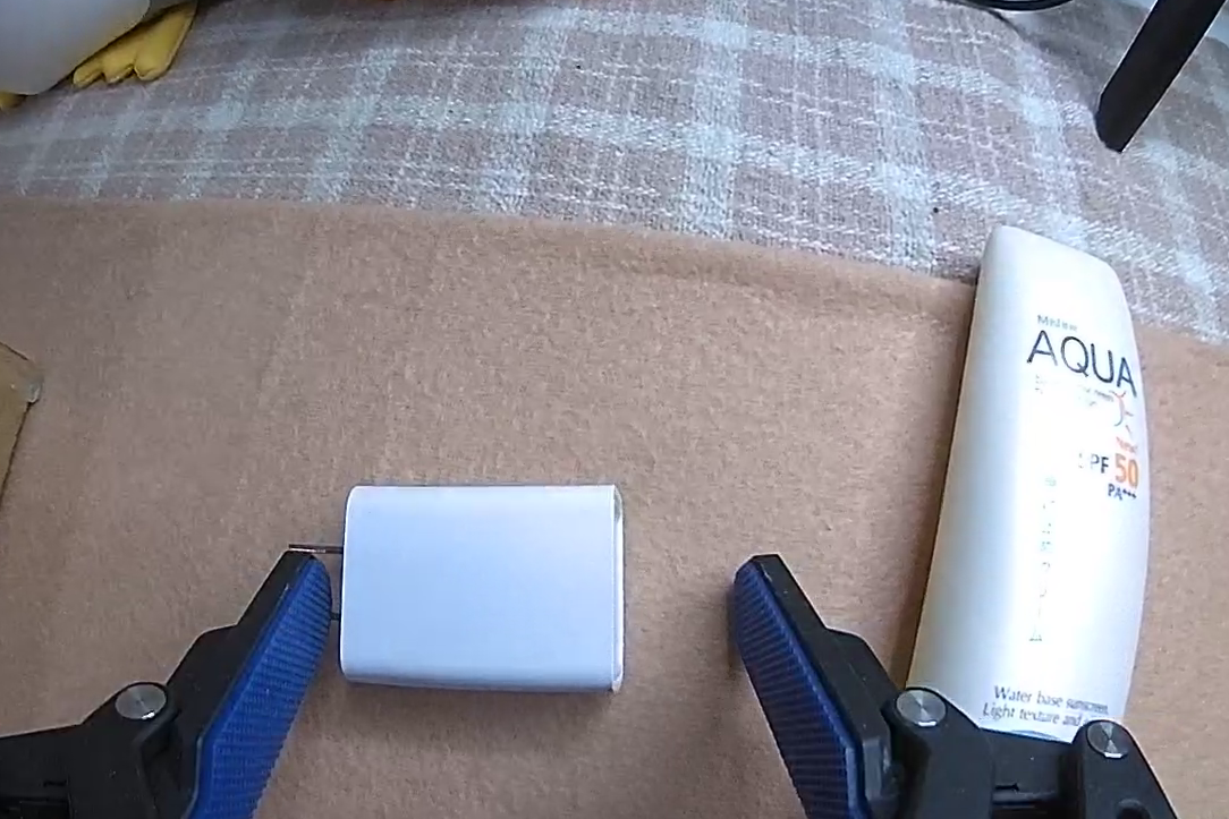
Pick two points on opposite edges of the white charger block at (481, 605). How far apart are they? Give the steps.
True size ≈ 3.3 cm
Edge pixels: (481, 487), (481, 688)
Size in pixels = 688 - 487 = 201 px
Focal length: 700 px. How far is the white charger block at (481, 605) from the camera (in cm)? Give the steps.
Depth = focal length * true size / size in pixels = 700 * 3.3 / 201 = 11.5 cm
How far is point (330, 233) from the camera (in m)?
0.166
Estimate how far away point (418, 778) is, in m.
0.120
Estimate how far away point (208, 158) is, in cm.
18.8
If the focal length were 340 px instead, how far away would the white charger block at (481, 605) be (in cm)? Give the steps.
Depth = focal length * true size / size in pixels = 340 * 3.3 / 201 = 5.6 cm
